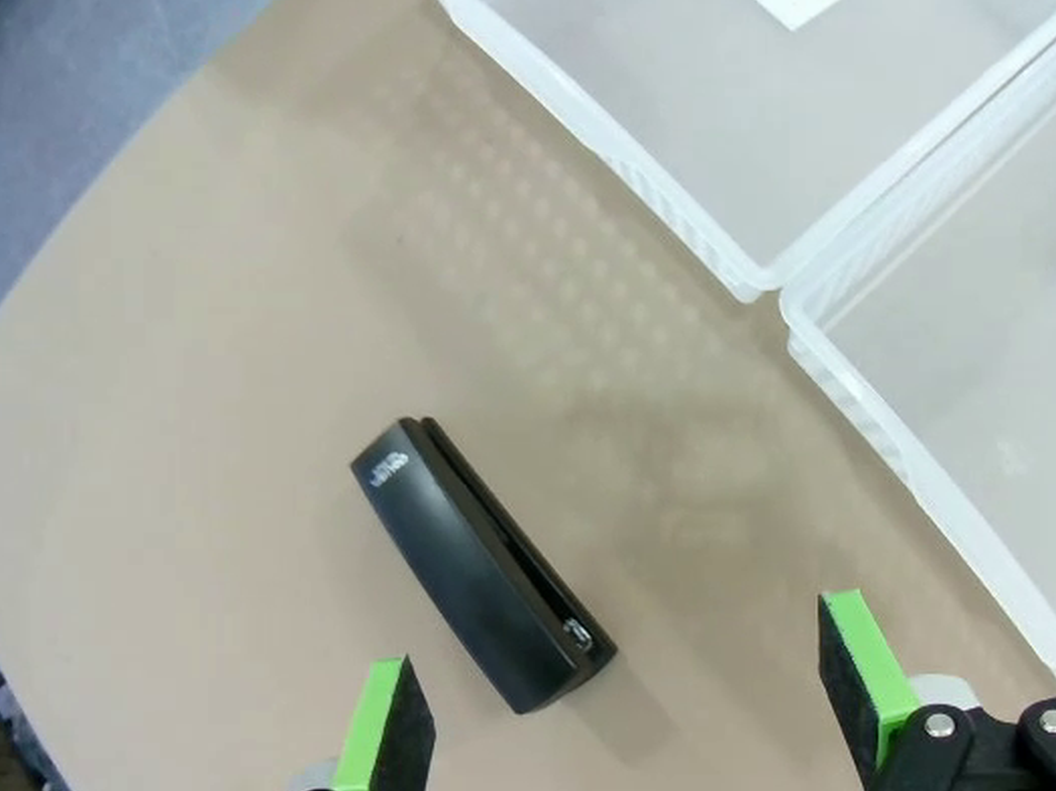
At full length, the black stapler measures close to 11 cm.
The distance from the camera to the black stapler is 24 cm.
